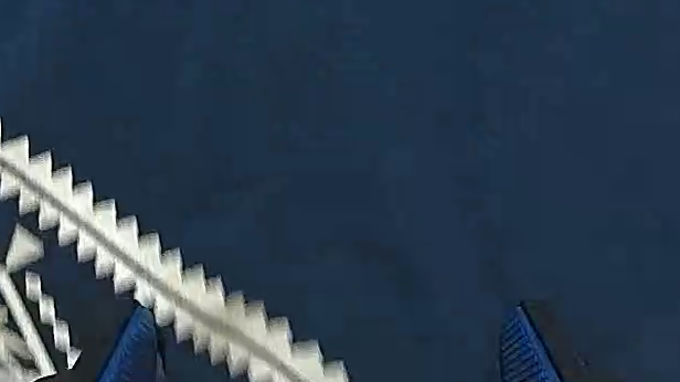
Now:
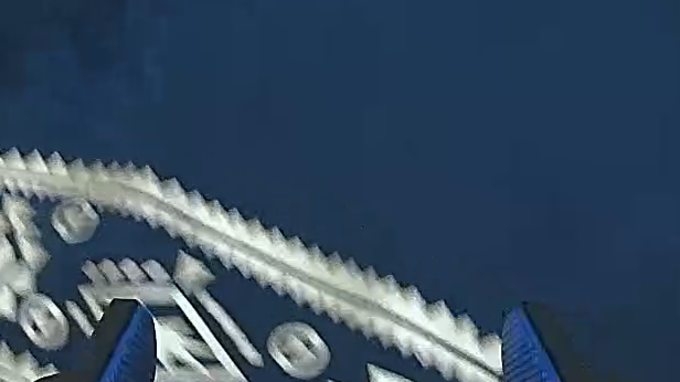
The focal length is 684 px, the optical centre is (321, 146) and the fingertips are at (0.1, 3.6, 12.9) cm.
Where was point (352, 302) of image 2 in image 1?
[198, 317]
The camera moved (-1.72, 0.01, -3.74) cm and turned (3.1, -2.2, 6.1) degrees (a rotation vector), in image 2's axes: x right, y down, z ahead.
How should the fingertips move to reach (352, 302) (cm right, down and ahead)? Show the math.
In image 1: (198, 317)
Lens distortion: small
Without the rotation = (198, 317) rotated by (-3.1, 2.2, -6.1) degrees = (244, 367)
Disparity in x = 244 − 352 = -108 px
Pixels from centre = 244 − 321 = -77 px
Depth = (focal length × move right − pixels from centre × move ahead) ÷ disparity = (684 × (-1.72) − (-77) × (-3.74)) ÷ (-108) = (-1176.48 − 287.98) ÷ (-108) = -1464.46 ÷ (-108) = 13.6 cm
Right of the camera = (x − centre x) × depth ÷ focal length = (352 − 321) × 13.6 ÷ 684 = 0.6 cm
Down from the camera = (y − centre y) × depth ÷ focal length = (302 − 146) × 13.6 ÷ 684 = 3.1 cm
From the fingertips = (right, down, depth) − fingertips = (0.6, 3.1, 13.6) − (0.1, 3.6, 12.9) = (0.5, -0.5, 0.7) cm
Between the fingers? maybe
